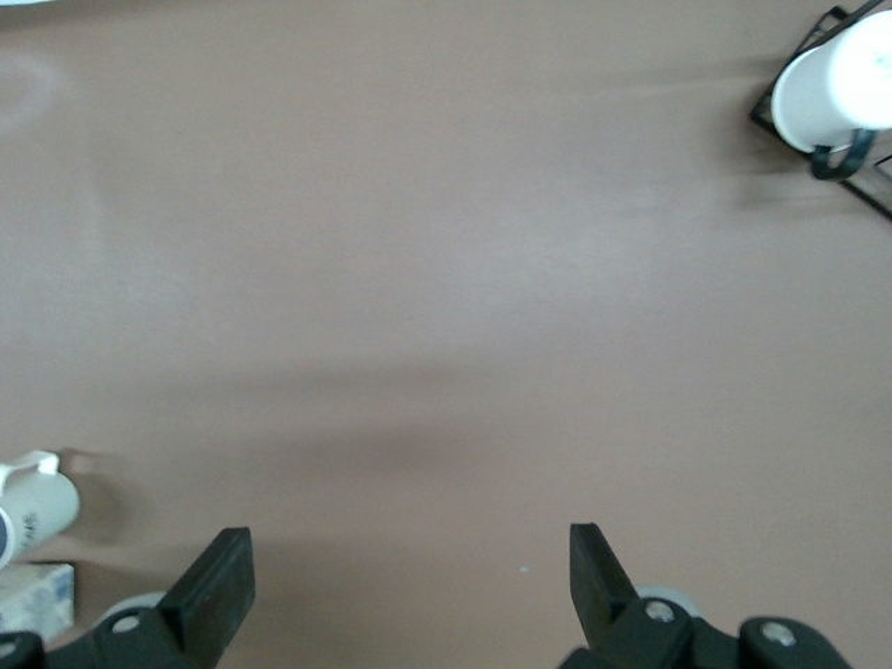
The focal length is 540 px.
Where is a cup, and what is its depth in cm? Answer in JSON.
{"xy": [38, 501], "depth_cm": 56.4}
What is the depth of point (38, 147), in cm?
60.4
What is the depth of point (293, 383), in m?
0.61
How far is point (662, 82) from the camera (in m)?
0.56
